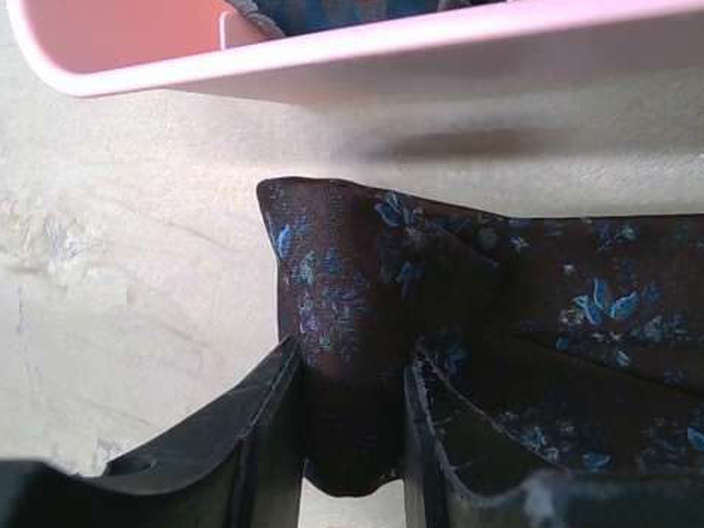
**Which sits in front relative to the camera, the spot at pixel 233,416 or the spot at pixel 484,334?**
The spot at pixel 233,416

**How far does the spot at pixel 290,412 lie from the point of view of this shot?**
Approximately 10.9 centimeters

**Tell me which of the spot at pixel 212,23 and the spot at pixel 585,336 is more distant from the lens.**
The spot at pixel 212,23

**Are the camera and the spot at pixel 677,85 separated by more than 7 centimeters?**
Yes

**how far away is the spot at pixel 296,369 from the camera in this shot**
Approximately 12.4 centimeters

